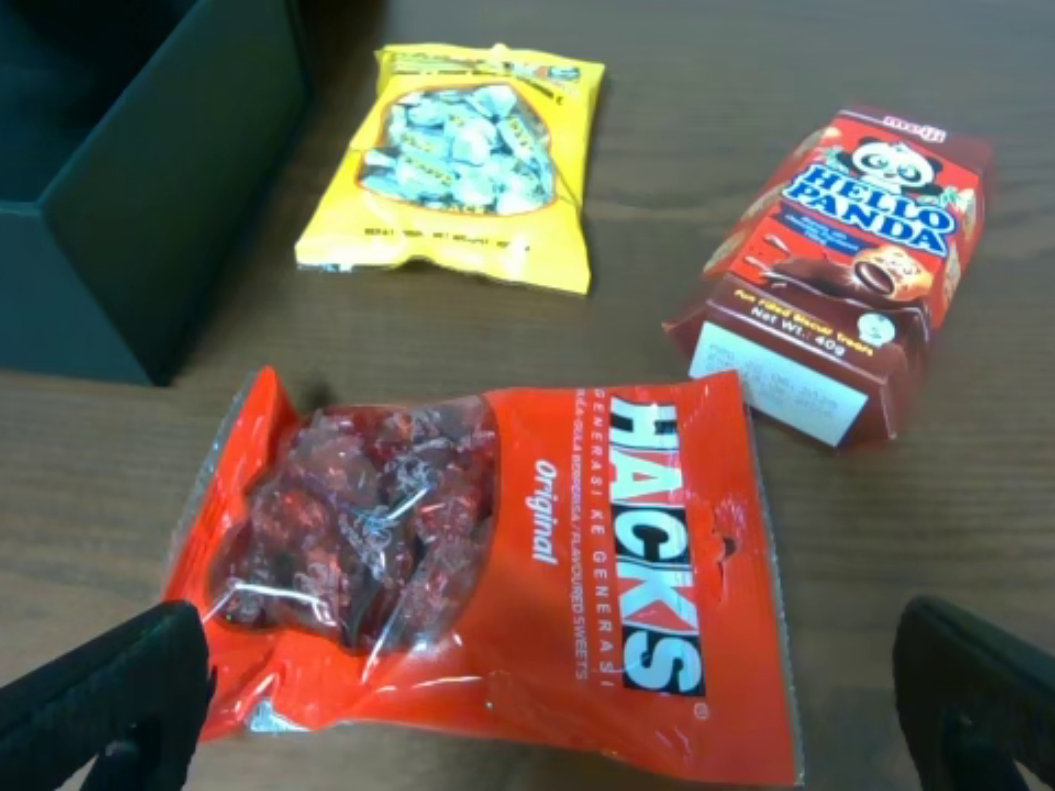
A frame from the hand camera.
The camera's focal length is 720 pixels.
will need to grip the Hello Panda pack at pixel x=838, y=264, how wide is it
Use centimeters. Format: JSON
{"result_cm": 7.5}
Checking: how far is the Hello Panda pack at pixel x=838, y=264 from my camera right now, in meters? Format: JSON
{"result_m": 0.233}
